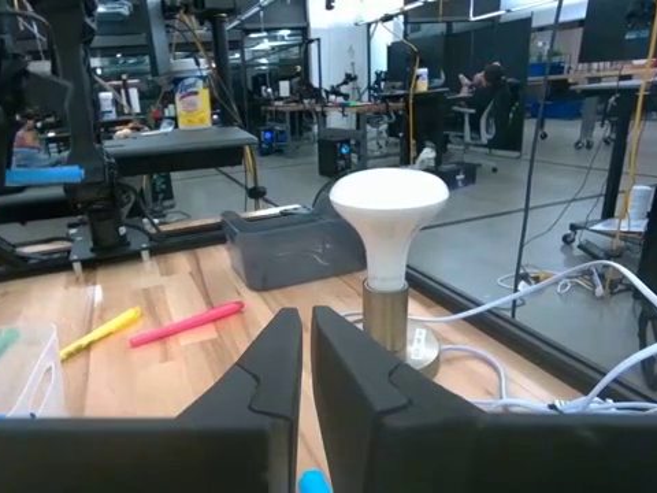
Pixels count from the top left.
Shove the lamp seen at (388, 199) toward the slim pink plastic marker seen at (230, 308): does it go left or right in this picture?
left

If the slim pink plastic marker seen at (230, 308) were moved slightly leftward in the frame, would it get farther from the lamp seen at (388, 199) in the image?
yes

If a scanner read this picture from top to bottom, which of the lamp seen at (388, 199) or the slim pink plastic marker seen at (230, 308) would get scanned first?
the lamp

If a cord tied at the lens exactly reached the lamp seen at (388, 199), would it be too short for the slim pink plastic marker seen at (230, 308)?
yes

